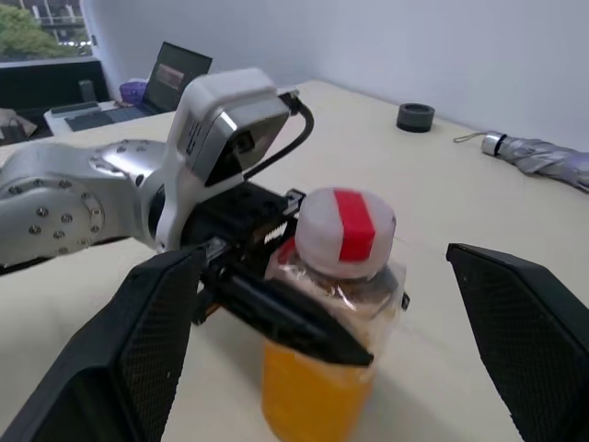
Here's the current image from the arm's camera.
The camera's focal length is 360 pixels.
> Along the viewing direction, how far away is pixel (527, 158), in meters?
The camera is 0.530 meters from pixel (527, 158).
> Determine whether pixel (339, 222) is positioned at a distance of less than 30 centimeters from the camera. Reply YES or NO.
YES
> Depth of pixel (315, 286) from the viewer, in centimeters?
Maybe 15.1 centimeters.
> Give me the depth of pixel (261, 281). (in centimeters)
16.0 centimeters from the camera.
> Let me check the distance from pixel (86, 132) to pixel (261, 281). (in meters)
I get 0.714 meters.
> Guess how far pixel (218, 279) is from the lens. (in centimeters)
Pixel (218, 279) sits about 16.8 centimeters away.
